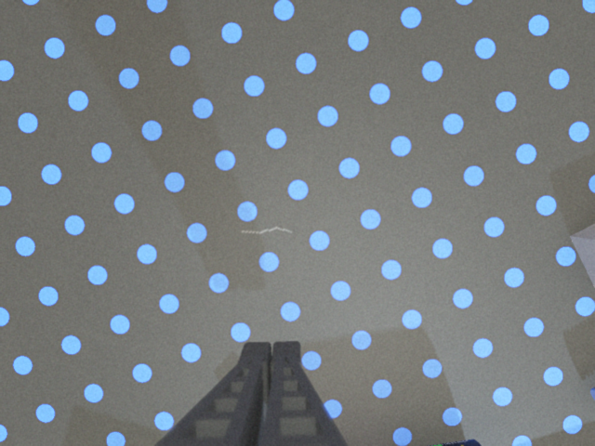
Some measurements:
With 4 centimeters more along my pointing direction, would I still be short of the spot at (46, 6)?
No

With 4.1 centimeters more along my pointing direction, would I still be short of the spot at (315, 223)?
No

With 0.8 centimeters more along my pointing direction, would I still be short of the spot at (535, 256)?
Yes

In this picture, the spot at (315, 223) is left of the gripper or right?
Right

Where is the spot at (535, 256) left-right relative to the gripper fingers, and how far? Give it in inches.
4.2 inches right

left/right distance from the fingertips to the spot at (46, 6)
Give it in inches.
3.6 inches left

